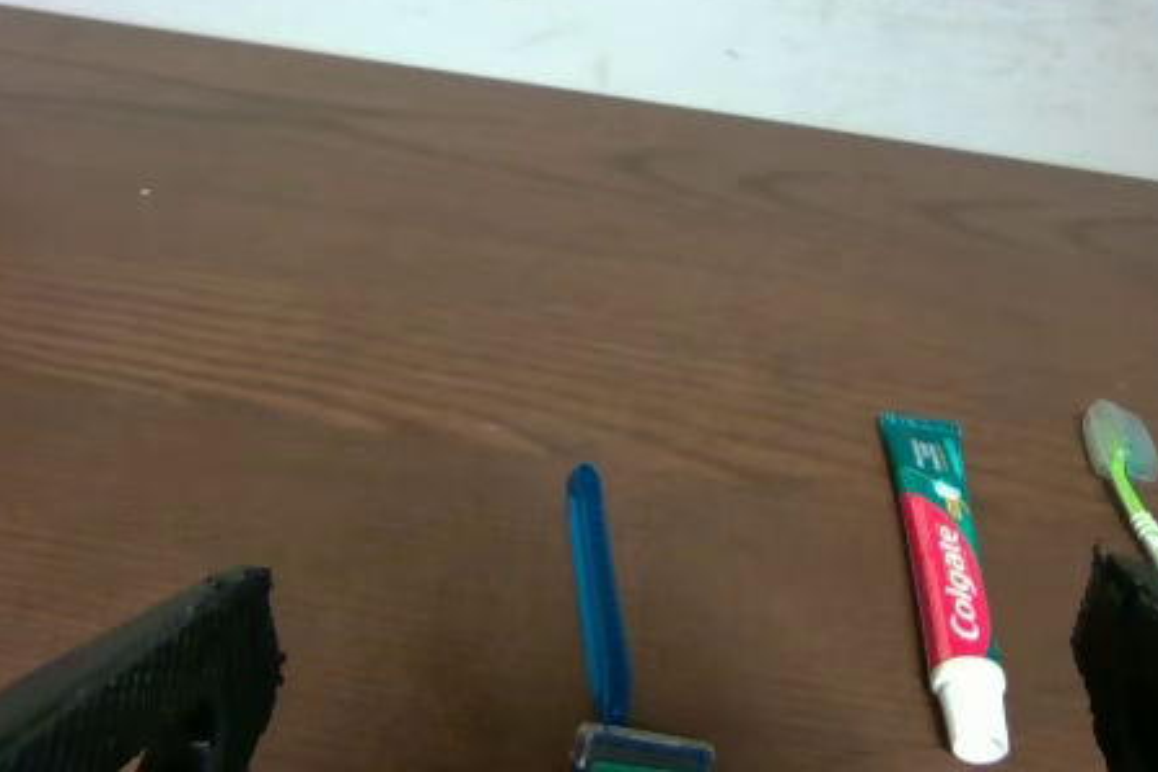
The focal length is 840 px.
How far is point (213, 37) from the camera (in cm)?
58.5
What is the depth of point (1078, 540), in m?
0.324
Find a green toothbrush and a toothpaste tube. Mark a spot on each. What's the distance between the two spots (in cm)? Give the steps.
Green toothbrush: pixel (1125, 457), depth ≈ 34.7 cm
Toothpaste tube: pixel (923, 439), depth ≈ 34.0 cm
Gap across the image ≈ 8.7 cm
Depth gap = 34.7 − 34.0 = 0.7 cm
Total distance = √(gap across the image² + depth gap²) = √(8.7² + 0.7²) = 8.7 cm
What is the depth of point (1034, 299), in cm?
45.9
